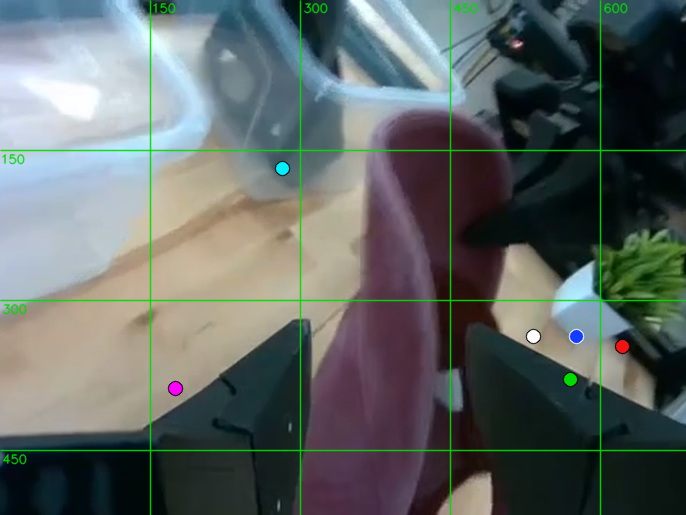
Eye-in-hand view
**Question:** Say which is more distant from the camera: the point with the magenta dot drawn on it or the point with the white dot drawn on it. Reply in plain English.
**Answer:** The point with the white dot drawn on it is the more distant one.

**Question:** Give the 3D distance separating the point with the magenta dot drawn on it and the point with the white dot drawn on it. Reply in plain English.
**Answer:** It comes to 0.417 meters.

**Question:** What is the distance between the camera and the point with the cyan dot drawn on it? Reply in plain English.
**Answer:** The point with the cyan dot drawn on it sits about 0.414 meters away.

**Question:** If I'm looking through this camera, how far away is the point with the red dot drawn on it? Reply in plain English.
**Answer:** 0.659 meters from the camera.

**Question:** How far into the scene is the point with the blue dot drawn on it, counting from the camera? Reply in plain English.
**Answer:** 0.591 meters.

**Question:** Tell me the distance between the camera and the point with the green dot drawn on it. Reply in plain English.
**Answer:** That's 0.076 meters.

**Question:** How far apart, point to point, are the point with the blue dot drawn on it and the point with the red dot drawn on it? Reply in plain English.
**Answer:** About 0.127 meters apart.

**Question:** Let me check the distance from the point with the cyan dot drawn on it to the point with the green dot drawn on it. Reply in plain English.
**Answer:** I get 0.365 meters.

